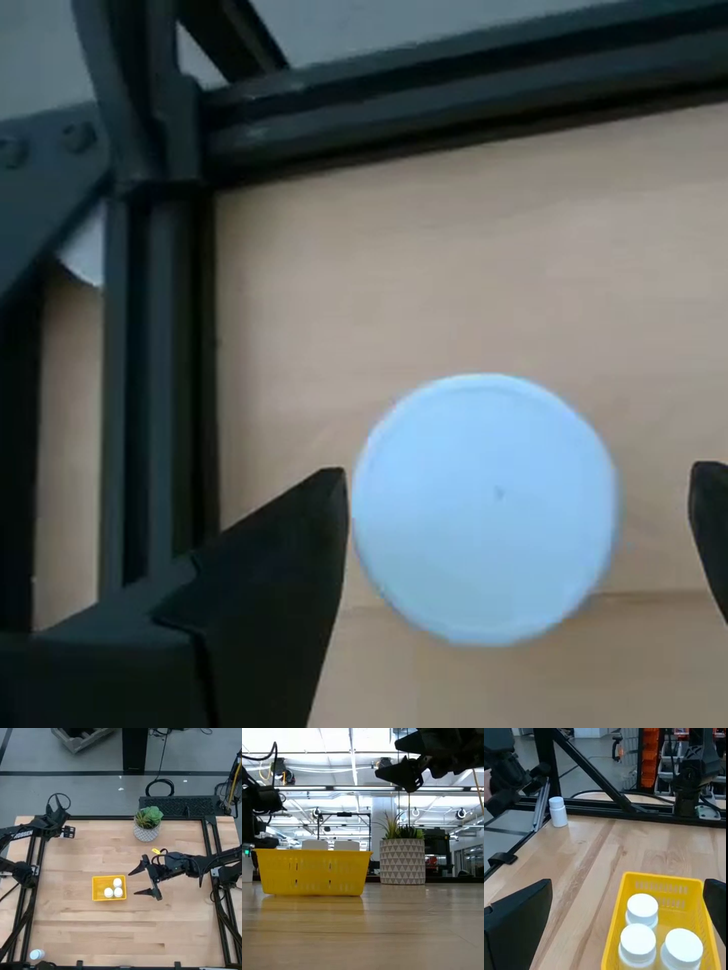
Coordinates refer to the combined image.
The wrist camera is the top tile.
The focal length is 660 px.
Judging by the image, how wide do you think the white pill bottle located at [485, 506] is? 36 mm.
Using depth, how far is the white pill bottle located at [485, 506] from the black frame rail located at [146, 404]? 111 mm.
